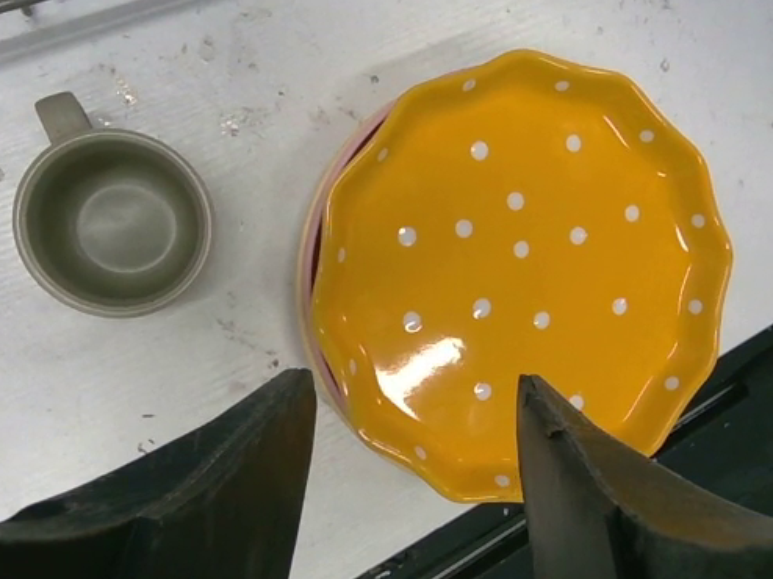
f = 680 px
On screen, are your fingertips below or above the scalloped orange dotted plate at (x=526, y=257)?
below

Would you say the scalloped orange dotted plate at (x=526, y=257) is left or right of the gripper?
right

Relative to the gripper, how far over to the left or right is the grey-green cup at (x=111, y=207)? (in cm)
13.1 to the left

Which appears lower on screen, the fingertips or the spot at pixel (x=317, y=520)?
the spot at pixel (x=317, y=520)

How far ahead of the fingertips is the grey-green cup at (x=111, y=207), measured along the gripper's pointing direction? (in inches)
5.0

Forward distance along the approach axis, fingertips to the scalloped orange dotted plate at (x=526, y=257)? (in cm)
13.0

